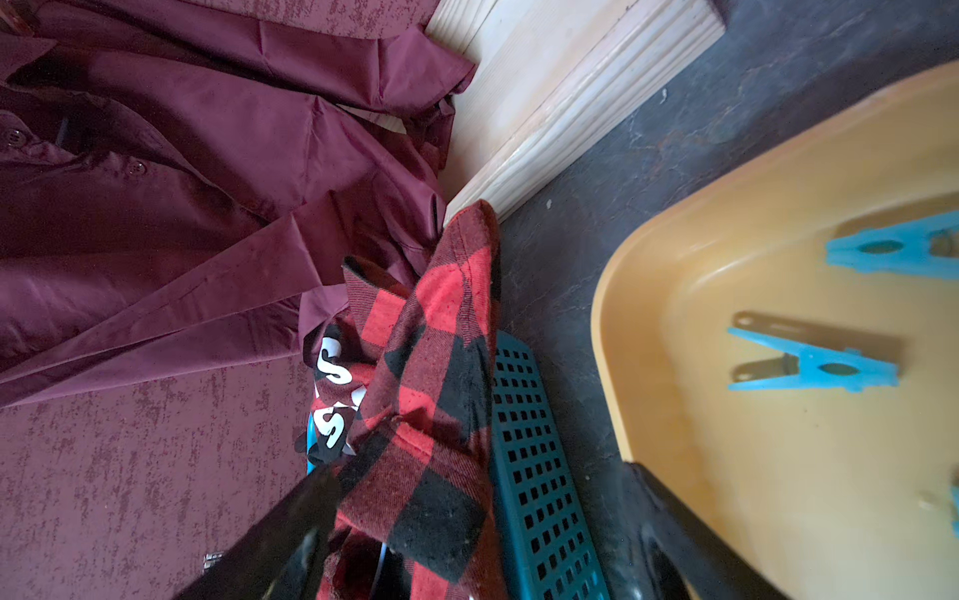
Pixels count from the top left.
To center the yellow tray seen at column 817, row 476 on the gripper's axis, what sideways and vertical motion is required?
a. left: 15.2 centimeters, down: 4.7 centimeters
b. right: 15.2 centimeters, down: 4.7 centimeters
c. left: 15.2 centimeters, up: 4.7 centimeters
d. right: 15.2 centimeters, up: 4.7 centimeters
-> b.
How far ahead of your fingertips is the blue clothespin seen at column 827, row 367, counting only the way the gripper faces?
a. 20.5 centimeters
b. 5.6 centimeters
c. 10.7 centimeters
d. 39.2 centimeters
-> b.
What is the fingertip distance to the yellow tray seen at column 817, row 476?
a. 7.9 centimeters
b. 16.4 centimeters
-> b.
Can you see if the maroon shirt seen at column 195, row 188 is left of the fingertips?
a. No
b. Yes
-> b.
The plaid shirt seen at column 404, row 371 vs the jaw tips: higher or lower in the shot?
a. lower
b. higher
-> b.
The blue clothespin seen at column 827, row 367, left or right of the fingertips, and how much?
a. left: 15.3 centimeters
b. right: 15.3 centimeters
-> b.
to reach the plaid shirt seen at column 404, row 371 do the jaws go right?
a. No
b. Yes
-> a.
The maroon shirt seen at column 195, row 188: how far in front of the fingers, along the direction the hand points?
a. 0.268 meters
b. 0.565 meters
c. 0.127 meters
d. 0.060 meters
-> a.
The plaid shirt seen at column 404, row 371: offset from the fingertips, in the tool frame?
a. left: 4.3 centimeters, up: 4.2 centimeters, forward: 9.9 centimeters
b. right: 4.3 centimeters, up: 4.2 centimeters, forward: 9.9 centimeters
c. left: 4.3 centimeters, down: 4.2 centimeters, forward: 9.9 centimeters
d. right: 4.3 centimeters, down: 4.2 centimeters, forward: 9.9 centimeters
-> c.
